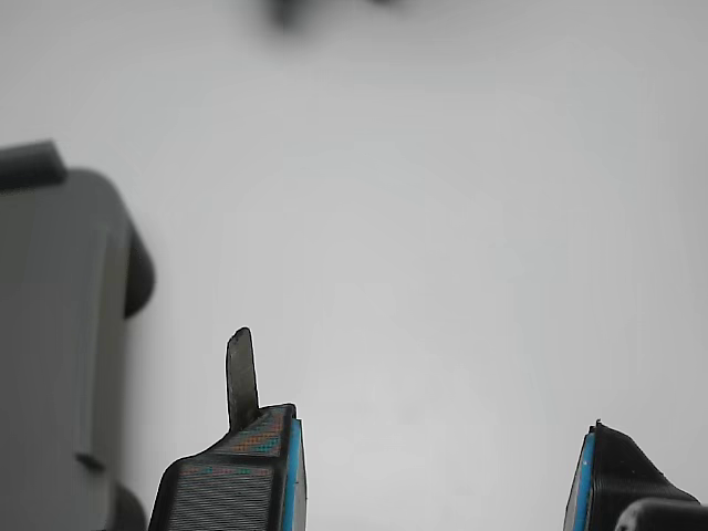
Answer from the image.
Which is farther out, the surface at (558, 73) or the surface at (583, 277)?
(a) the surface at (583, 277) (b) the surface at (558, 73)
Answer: b
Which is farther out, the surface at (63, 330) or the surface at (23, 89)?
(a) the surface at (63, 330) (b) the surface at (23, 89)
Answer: b
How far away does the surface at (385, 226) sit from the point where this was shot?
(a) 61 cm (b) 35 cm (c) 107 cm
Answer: b
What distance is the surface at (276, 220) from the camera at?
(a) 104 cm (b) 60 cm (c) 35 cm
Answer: c
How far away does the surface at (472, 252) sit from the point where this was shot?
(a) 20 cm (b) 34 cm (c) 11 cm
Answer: b
